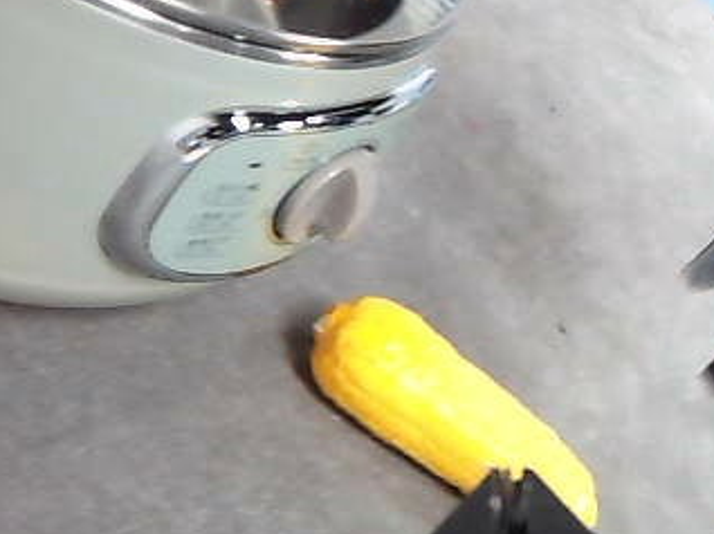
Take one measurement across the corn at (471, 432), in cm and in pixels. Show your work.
Real size ≈ 13.3 cm
Opposite edges: (322, 319), (592, 524)
Size in pixels = √((592 − 322)² + (524 − 319)²) = 339 px
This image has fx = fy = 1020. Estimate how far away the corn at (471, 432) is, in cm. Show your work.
Distance = focal length × real size ÷ size in pixels = 1020 × 13.3 ÷ 339 = 40.0 cm
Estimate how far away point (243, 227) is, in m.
0.30
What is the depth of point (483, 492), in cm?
12.2
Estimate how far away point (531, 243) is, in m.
0.53
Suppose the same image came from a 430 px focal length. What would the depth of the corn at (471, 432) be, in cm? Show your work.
Distance = focal length × real size ÷ size in pixels = 430 × 13.3 ÷ 339 = 16.9 cm
